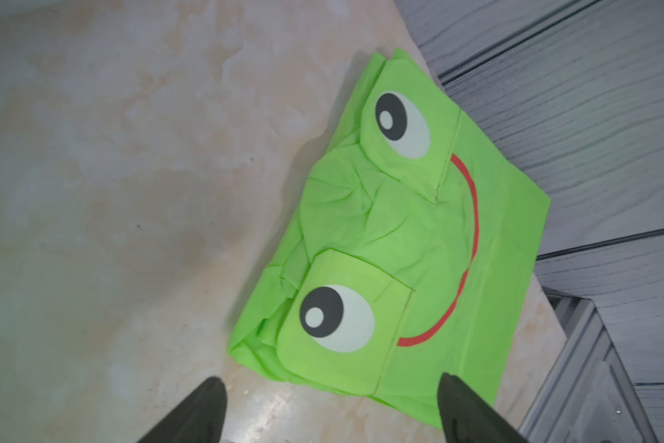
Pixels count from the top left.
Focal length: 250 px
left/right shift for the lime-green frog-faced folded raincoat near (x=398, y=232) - 46 mm right
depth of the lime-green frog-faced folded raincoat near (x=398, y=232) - 184 mm
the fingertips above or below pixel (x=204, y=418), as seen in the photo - above
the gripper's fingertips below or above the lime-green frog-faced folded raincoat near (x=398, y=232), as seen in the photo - below
